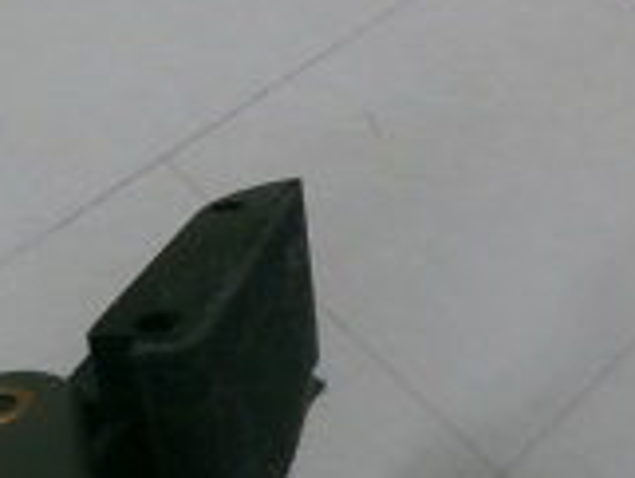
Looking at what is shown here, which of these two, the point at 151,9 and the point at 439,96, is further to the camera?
the point at 151,9

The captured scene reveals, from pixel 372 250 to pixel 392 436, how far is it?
3.6 cm

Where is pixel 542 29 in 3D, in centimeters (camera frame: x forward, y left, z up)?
(18.6, -4.9, 4.6)

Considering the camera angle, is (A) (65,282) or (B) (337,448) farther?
(A) (65,282)

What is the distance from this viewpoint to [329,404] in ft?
0.460

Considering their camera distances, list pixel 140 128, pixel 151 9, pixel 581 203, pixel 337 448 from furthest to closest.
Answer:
pixel 151 9 > pixel 140 128 > pixel 581 203 > pixel 337 448

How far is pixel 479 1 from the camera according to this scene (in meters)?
0.193

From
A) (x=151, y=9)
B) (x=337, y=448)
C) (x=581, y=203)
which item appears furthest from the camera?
(x=151, y=9)

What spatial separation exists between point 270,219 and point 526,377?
0.059m

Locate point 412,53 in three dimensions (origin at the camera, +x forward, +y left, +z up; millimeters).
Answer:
(186, -21, 39)

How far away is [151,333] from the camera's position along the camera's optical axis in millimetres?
82

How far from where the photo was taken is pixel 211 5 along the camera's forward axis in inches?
7.87

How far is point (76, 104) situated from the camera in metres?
0.186

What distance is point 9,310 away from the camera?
0.520 ft

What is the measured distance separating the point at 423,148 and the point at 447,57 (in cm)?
2.6

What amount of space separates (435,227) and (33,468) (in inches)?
3.91

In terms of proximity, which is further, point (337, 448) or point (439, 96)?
point (439, 96)

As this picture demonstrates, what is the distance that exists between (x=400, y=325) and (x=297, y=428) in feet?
0.139

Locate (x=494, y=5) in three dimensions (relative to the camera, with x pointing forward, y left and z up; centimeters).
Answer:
(19.2, -4.0, 5.2)

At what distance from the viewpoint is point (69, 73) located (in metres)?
0.192

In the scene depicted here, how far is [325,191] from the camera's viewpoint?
16.6cm

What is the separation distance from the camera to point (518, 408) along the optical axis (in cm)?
13.5

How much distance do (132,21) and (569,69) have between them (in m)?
0.094
